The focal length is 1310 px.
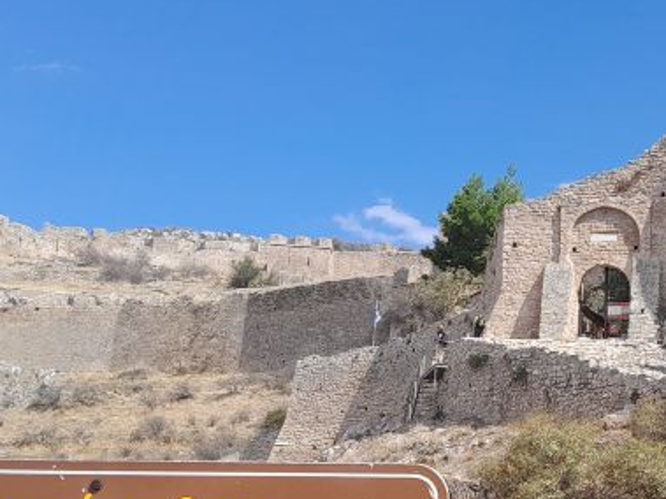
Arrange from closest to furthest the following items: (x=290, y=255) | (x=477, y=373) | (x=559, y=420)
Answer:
(x=559, y=420) → (x=477, y=373) → (x=290, y=255)

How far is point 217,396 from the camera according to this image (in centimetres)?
4063

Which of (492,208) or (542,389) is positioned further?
(492,208)

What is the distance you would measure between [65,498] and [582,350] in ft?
70.1

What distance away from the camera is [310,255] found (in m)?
63.1

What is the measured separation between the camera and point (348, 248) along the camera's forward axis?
2535 inches

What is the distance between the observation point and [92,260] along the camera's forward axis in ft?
209

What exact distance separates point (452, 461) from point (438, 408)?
4633 mm

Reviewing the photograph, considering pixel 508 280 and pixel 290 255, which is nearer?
pixel 508 280

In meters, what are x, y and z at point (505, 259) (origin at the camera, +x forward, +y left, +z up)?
(31.11, -4.13, -0.23)

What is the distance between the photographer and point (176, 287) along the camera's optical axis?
58.4 meters

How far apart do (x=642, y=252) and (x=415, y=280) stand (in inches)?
480

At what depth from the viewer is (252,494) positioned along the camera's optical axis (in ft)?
12.1

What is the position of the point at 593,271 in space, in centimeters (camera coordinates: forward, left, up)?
(3572, -720, -61)

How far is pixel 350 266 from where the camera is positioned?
62.4 meters

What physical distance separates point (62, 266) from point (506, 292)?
3438 cm

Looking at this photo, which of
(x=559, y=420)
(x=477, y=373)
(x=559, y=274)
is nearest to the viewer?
(x=559, y=420)

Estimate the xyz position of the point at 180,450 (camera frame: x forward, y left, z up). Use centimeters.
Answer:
(3376, 383, -511)

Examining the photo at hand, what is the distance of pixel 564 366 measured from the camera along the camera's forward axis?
2321cm

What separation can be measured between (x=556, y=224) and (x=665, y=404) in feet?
42.6

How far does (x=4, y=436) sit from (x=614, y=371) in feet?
69.2

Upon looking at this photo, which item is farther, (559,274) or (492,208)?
(492,208)

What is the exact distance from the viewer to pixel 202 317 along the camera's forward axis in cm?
4697
